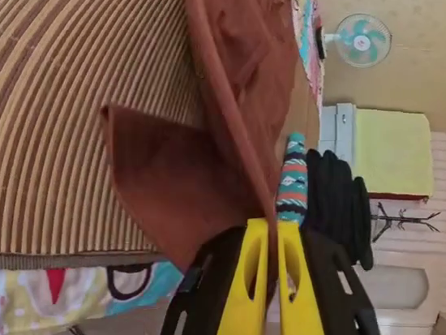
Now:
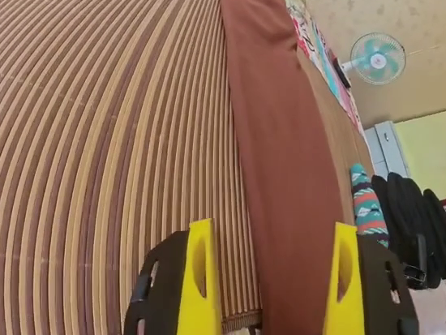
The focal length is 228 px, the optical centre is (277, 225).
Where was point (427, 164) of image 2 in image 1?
[375, 157]
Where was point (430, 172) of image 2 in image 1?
[375, 165]
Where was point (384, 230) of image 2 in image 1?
[304, 204]
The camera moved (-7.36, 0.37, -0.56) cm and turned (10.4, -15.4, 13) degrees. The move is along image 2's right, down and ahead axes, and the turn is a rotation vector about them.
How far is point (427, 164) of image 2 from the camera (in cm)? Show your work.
Same point in image 1: (375, 157)
Lens distortion: too large to triangulate
Depth by eye ≈ 187.8 cm
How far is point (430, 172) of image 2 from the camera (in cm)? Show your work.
Same point in image 1: (375, 165)
Lens distortion: too large to triangulate
Depth by eye ≈ 186.6 cm
